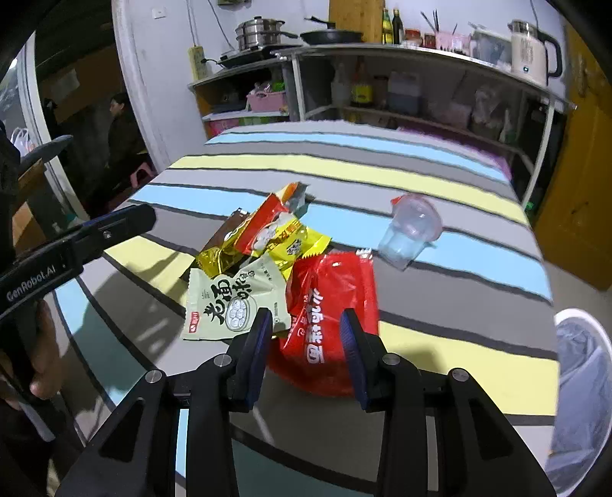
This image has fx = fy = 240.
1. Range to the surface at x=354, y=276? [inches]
5.8 inches
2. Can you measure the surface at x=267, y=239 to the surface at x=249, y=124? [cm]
123.0 centimetres
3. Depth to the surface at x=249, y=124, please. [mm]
1127 millimetres
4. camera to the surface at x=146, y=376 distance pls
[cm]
6.1 centimetres
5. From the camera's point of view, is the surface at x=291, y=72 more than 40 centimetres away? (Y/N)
Y
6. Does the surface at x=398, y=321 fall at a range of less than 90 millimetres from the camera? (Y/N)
N
